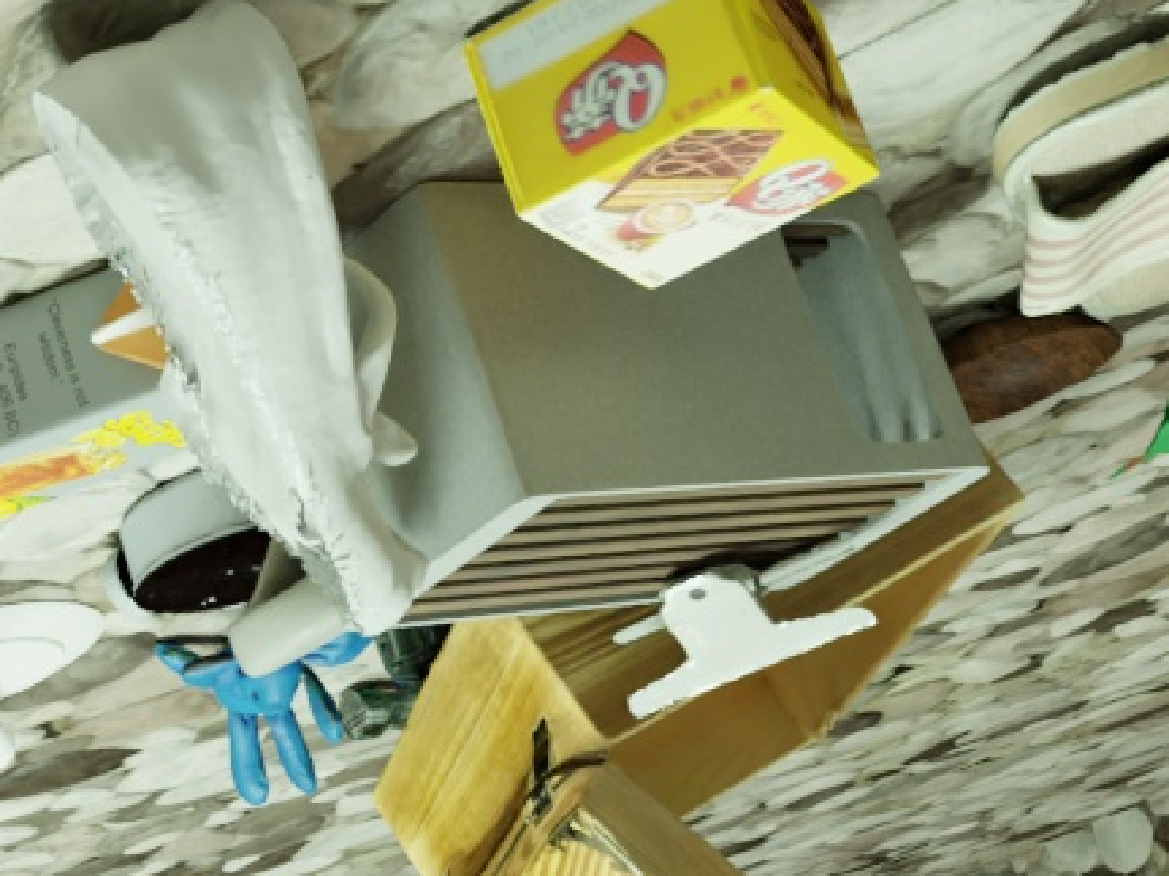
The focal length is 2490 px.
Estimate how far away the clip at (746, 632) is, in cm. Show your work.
Edges: (627, 708), (870, 610)
True span ≈ 9.9 cm
Apparent span = √((870 - 627)² + (708 - 610)²) = 262 px
Distance from the camera = focal length · true span / apparent span = 2490 · 9.9 / 262 = 94.1 cm
